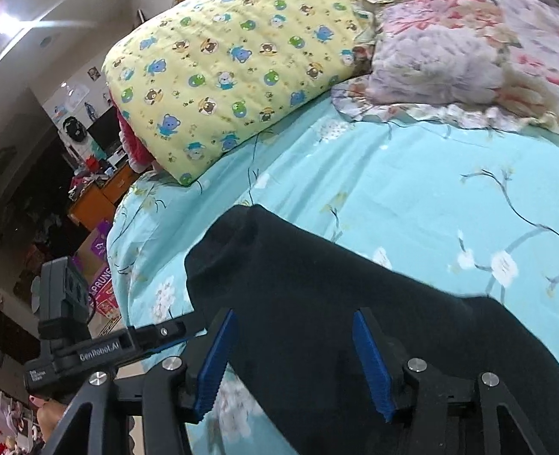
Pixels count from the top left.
the point at (494, 188) distance from viewpoint	196 millimetres.
closer to camera (the point at (109, 86) vs the point at (106, 356))	The point at (106, 356).
the point at (422, 80) ↔ the point at (494, 188) distance	201 millimetres.
